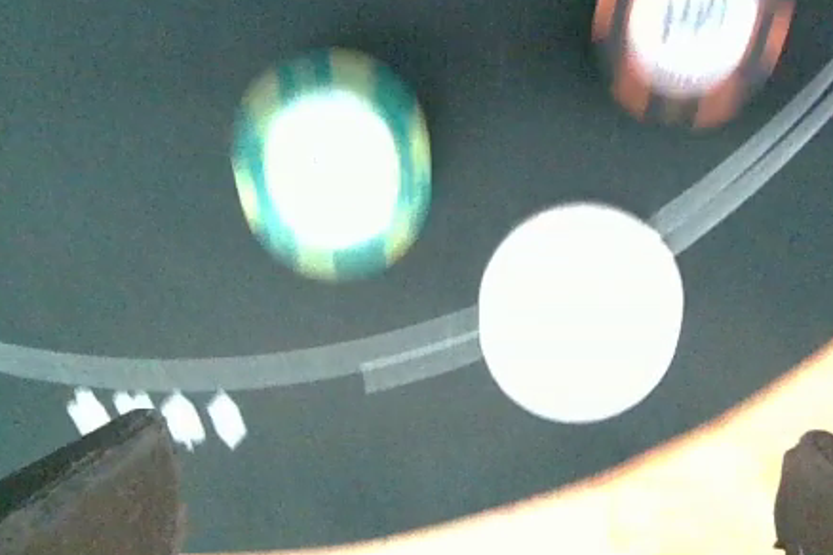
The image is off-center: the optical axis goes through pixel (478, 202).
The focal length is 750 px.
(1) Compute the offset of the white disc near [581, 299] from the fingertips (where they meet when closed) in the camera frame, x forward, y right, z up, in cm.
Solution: (7.9, 2.3, 1.1)
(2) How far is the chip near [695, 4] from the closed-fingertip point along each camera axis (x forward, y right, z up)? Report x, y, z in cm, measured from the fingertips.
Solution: (5.8, 4.4, 7.5)
